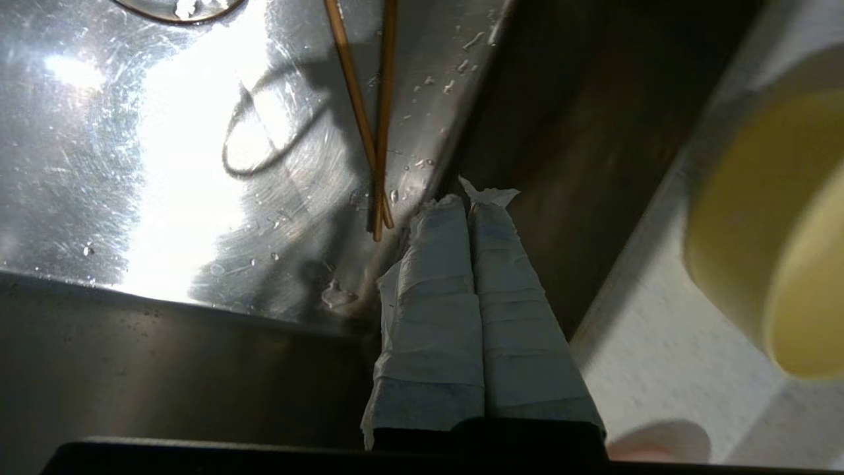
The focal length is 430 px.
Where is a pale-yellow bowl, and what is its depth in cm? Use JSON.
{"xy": [771, 231], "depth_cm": 15.0}
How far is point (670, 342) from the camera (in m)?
0.215
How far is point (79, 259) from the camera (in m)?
0.311
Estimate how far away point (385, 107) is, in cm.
33.9
